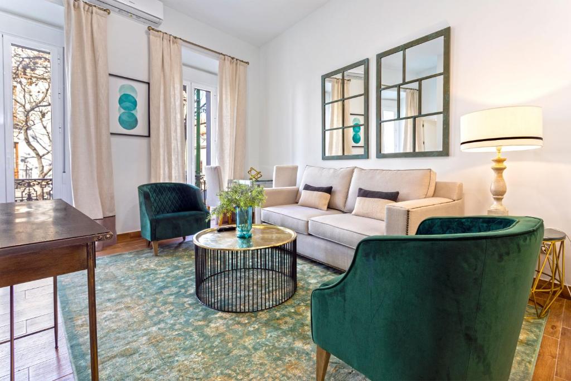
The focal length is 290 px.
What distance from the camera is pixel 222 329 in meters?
1.66

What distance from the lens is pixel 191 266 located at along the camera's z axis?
2699mm

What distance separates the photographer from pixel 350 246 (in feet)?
7.64

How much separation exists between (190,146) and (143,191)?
1.78m

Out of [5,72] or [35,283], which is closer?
[35,283]

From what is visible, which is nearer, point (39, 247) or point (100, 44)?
point (39, 247)

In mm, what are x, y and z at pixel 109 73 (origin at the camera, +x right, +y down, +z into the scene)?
(-2150, -1426, 3480)

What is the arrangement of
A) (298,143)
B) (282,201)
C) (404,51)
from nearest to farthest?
1. (404,51)
2. (282,201)
3. (298,143)

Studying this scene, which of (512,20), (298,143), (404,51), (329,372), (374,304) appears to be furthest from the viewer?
(298,143)

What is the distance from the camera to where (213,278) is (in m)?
2.41

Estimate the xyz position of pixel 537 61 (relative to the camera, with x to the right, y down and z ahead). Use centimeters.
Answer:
(189, -97, 215)

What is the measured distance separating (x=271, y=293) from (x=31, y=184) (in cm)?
310

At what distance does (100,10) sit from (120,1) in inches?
10.0

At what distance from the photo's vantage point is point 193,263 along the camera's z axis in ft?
9.19

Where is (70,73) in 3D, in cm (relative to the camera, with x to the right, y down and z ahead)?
(-234, -127, 312)

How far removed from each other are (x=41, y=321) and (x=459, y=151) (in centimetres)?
343

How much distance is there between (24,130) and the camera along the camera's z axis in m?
3.16

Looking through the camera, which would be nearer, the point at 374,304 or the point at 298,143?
the point at 374,304

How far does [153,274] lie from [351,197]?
2.07 meters

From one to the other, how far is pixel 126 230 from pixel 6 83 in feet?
6.57

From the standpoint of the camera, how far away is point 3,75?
9.89 ft

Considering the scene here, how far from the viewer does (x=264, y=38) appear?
4.82 m

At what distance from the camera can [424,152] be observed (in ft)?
9.39
